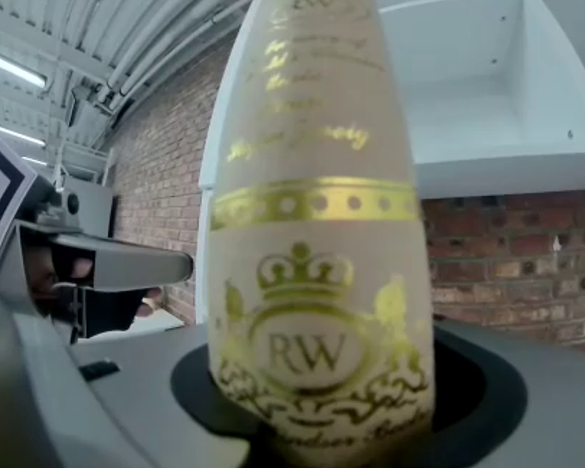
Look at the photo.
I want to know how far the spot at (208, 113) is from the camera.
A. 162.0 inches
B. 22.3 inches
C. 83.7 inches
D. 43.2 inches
D
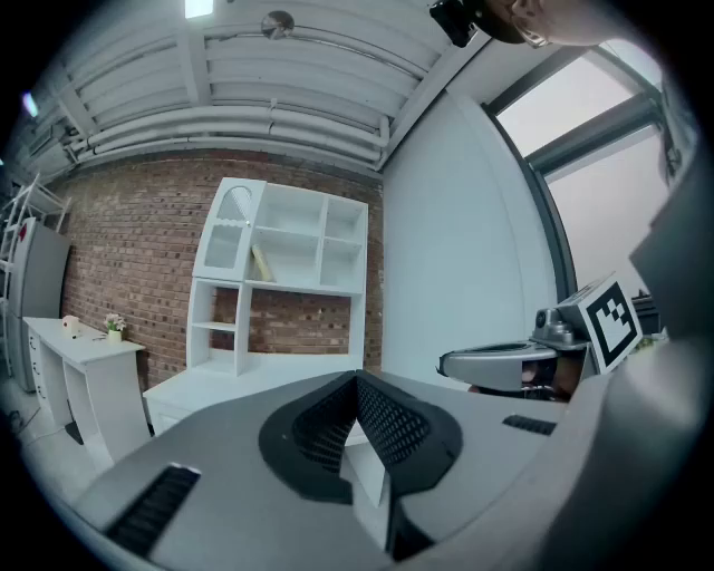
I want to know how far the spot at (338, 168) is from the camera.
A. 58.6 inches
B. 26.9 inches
A
